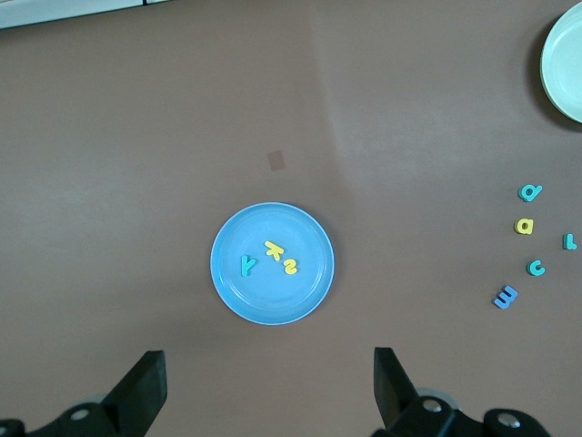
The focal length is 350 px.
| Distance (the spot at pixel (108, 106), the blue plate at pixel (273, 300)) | 42.0 cm |
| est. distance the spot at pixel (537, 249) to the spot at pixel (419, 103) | 31.0 cm |
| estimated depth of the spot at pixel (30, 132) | 58.3 cm |
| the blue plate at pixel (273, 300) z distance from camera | 58.3 cm |
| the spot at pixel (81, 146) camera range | 58.3 cm |
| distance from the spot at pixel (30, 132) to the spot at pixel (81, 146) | 8.9 cm |
